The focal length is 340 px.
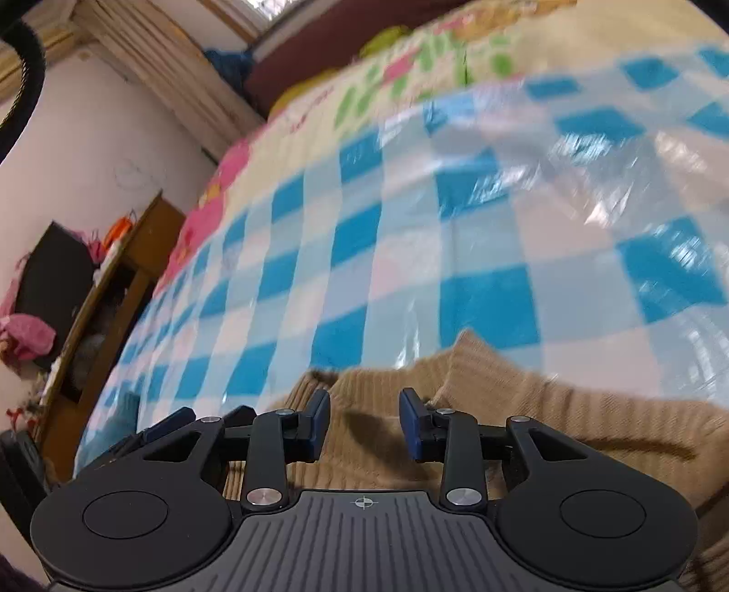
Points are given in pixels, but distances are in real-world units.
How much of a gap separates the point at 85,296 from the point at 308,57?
1751mm

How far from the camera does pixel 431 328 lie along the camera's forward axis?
18.8 centimetres

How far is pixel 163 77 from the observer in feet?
5.352

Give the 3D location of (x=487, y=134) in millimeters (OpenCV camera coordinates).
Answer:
(99, -132, 242)

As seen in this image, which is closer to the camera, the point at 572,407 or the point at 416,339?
the point at 572,407

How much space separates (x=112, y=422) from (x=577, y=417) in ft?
1.859

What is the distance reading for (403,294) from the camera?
0.219 meters

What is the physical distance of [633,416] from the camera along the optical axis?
0.091 metres

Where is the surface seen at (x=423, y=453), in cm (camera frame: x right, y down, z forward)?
(1.6, 4.3, 8.6)

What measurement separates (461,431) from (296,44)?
218.7 cm

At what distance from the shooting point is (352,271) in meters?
0.273

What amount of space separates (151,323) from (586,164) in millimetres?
764

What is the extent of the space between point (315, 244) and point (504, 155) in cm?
19.9

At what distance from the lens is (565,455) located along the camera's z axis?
0.211 ft

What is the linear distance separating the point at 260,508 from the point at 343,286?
22.4cm

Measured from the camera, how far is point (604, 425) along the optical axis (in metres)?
0.098

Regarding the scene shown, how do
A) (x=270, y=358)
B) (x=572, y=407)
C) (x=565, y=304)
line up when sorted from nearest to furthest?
(x=572, y=407), (x=565, y=304), (x=270, y=358)

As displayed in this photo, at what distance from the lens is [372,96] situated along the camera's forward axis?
52.6 cm

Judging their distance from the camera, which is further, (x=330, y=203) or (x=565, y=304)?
(x=330, y=203)

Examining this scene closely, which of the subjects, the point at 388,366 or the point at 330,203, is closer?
the point at 388,366

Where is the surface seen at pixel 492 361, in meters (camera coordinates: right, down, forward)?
(0.049, 0.025, 0.122)

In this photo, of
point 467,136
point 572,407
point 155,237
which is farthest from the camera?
point 155,237

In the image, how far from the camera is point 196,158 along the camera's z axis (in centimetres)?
208.8
